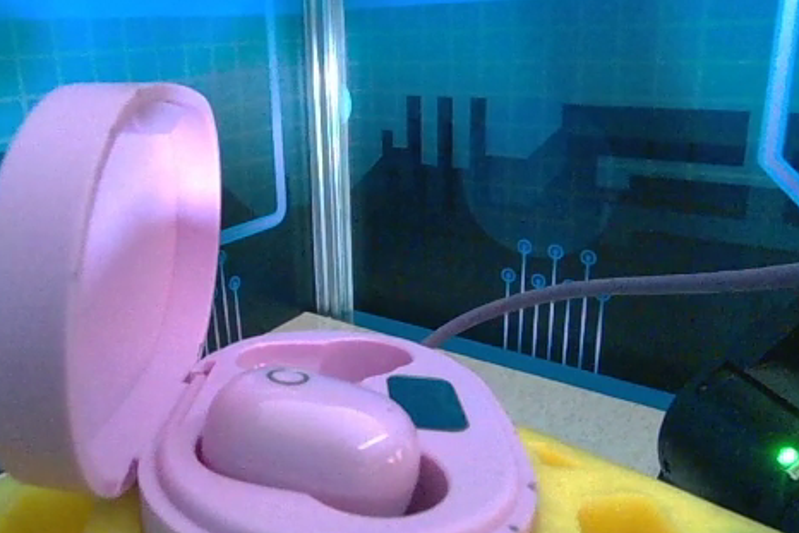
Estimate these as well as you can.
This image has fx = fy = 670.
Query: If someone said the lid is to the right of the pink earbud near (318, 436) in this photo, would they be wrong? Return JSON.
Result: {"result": "yes"}
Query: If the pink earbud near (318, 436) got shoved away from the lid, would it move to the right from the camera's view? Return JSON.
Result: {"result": "yes"}
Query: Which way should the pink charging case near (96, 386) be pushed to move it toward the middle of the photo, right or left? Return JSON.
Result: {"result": "right"}
